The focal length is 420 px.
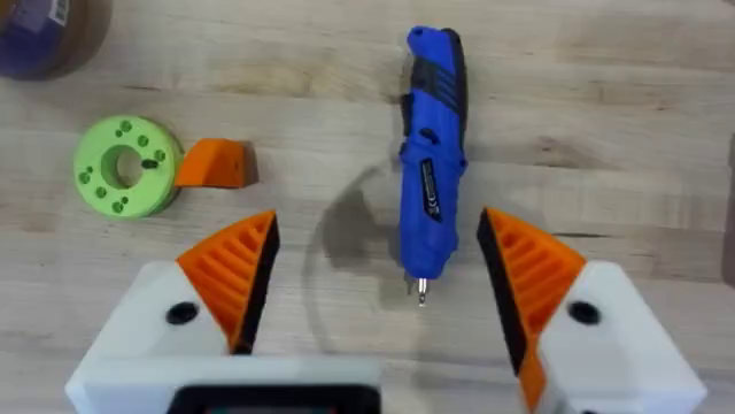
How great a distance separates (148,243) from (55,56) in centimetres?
17.4

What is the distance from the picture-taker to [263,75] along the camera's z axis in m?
0.372

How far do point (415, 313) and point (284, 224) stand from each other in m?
0.140

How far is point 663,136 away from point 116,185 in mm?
477

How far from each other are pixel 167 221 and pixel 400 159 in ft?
0.709

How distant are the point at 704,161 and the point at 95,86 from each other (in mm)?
540

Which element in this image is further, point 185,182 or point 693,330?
point 693,330

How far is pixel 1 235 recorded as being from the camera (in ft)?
1.250

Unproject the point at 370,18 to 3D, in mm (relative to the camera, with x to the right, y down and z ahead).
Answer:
(-2, -160, 369)

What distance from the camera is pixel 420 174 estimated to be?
0.329 metres

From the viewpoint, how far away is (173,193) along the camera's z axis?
1.209 ft

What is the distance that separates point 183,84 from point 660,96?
1.374 feet

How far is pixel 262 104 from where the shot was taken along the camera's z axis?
14.66 inches

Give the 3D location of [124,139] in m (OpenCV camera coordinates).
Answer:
(-0.210, -0.052, 0.356)

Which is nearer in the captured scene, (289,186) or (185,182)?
(185,182)

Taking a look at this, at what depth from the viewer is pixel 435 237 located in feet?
1.074

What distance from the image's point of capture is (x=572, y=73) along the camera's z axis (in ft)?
1.197

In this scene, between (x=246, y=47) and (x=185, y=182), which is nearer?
(x=185, y=182)

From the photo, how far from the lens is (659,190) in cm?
36.5

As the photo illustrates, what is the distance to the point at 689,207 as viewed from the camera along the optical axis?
36.4cm

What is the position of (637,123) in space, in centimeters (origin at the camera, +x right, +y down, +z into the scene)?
(23.0, -6.7, 36.4)
